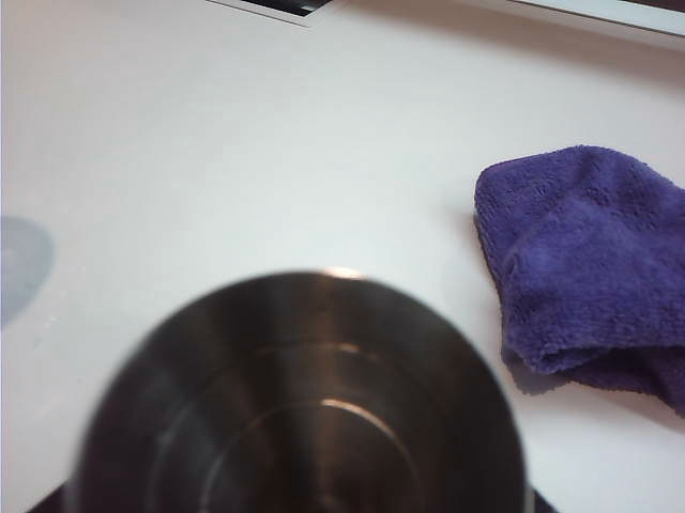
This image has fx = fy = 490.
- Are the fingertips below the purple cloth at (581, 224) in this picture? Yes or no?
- Yes
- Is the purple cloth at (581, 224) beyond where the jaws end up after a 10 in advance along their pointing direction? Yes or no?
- No
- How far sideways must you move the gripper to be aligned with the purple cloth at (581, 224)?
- 4.0 in right
